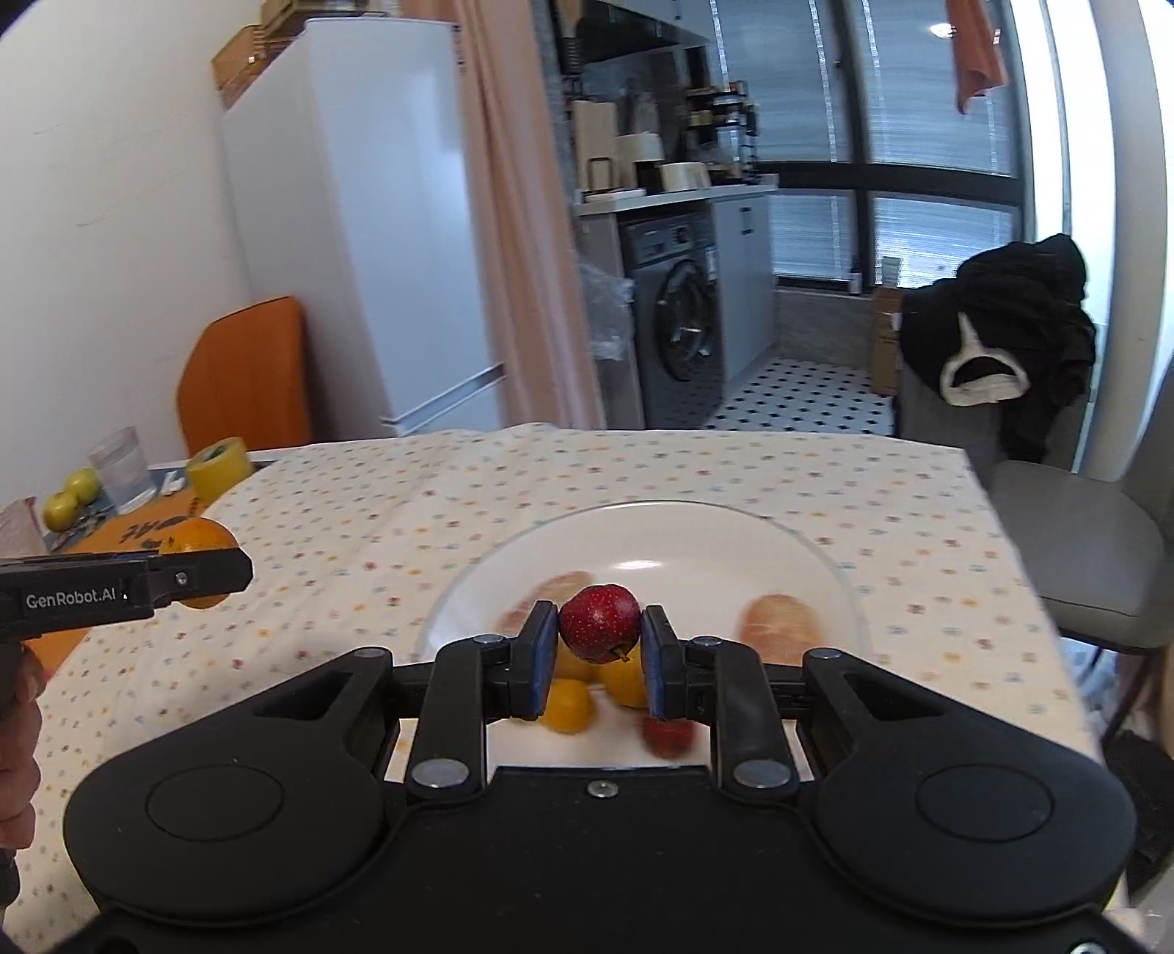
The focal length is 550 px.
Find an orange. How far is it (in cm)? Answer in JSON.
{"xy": [569, 713], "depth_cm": 22.7}
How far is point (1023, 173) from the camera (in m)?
1.53
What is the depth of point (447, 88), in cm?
92.7
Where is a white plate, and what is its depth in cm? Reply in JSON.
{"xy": [703, 561], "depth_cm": 30.3}
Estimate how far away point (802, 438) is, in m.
0.45
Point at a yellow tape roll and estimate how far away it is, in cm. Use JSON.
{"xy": [221, 465], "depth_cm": 50.1}
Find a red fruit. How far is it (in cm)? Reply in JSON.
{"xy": [601, 617], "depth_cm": 13.2}
